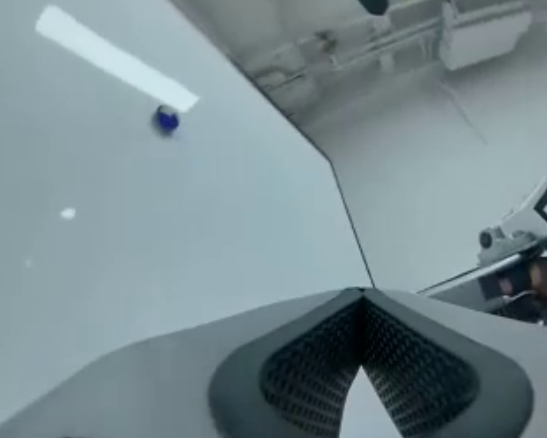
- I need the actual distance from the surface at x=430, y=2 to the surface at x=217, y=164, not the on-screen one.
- 8.3 ft.
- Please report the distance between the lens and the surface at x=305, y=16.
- 5.6 ft.
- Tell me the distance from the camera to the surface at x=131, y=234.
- 0.7 ft.
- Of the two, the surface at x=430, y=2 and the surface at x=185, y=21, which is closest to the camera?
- The surface at x=185, y=21.
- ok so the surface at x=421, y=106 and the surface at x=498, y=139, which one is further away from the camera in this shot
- The surface at x=421, y=106.
